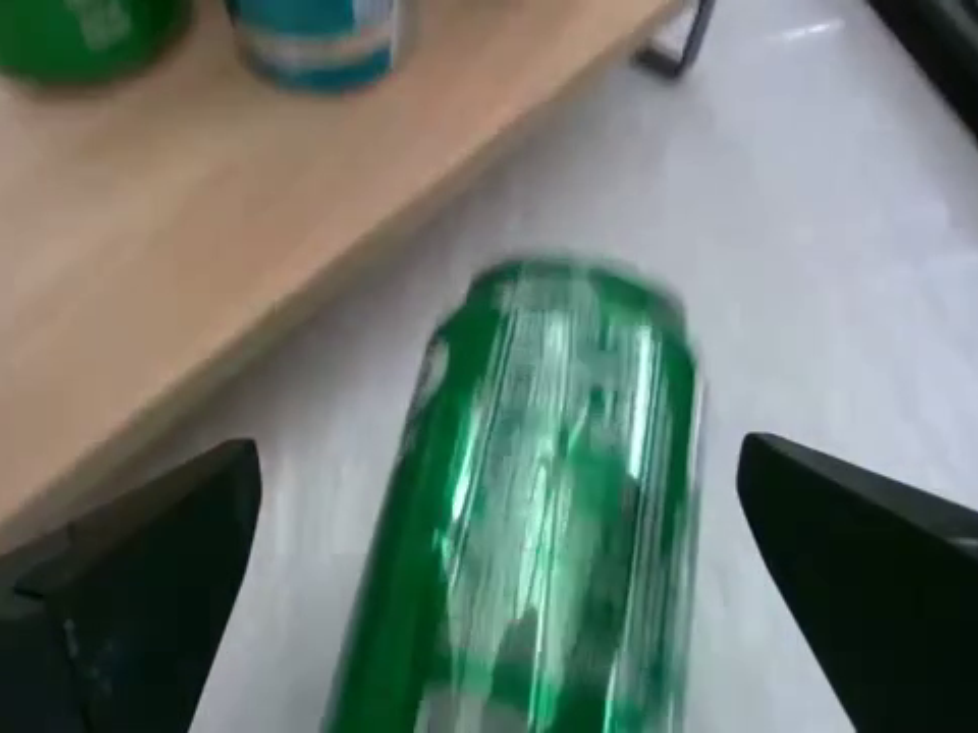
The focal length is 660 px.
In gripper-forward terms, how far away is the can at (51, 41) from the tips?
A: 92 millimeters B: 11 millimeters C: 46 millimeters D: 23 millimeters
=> A: 92 millimeters
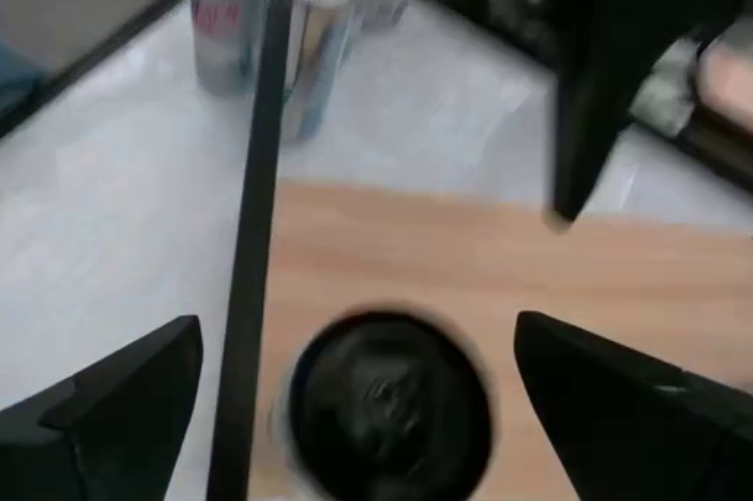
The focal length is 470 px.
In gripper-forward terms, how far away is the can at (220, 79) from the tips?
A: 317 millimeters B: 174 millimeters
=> A: 317 millimeters
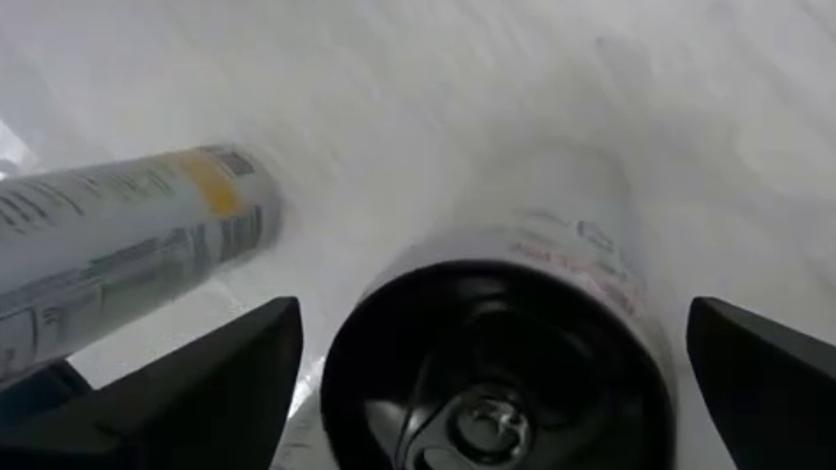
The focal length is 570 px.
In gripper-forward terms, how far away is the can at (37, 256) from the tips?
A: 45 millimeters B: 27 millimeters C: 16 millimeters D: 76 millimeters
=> A: 45 millimeters
